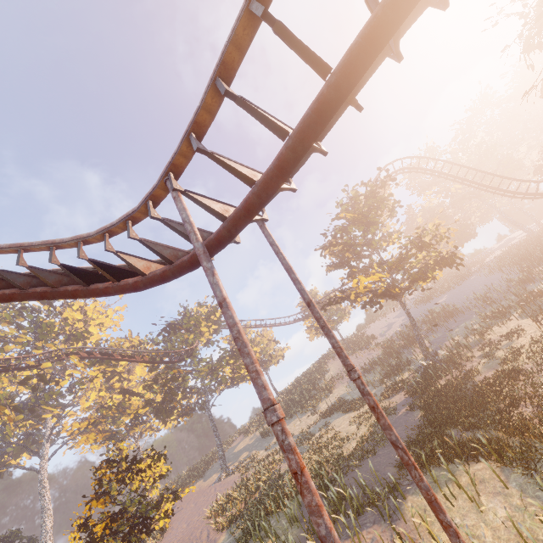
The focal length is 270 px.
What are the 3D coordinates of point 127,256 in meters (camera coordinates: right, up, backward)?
(-3.09, 0.32, -5.83)

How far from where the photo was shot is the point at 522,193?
3020 centimetres

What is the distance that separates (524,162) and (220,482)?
7291 centimetres

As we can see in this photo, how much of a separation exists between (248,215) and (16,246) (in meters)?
5.43

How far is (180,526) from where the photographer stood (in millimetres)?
22328

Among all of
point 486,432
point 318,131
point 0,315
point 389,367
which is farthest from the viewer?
point 0,315

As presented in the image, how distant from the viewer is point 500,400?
41.9ft

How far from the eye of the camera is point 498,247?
64125mm

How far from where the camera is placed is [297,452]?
8.64 ft

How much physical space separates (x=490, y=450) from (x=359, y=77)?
490 inches

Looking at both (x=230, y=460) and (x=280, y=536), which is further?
(x=230, y=460)

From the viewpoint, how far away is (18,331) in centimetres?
3369

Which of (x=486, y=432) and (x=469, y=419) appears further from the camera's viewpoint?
(x=469, y=419)

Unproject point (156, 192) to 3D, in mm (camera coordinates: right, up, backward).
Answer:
(-2025, 1397, -4781)

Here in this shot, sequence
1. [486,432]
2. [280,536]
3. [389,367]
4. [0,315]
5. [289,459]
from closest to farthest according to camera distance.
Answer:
[289,459] < [486,432] < [280,536] < [389,367] < [0,315]

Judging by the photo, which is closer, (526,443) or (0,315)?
(526,443)

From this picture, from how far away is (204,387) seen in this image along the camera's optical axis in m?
34.6

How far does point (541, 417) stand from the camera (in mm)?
9938

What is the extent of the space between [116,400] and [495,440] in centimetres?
3995

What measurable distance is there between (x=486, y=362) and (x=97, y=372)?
127 feet

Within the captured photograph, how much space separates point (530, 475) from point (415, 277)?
12.7 m

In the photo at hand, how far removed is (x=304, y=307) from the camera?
50.0m

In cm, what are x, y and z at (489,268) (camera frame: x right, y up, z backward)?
(3111, 42, -3866)
